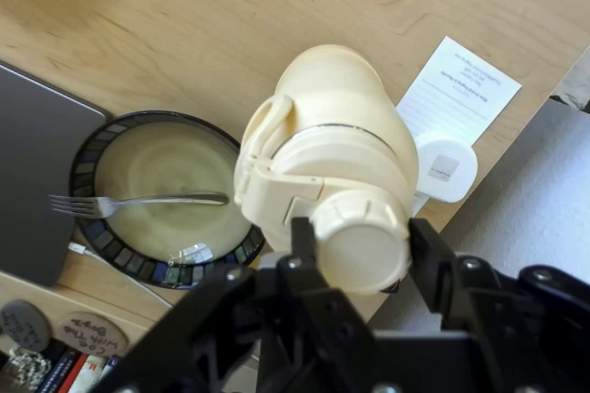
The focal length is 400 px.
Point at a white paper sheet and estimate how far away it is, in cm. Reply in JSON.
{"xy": [460, 92], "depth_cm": 40.1}
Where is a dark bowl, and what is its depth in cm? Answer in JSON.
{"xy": [167, 275], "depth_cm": 45.0}
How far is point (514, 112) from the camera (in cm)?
40.8
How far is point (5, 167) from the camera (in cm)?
43.1
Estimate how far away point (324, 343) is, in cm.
8.4
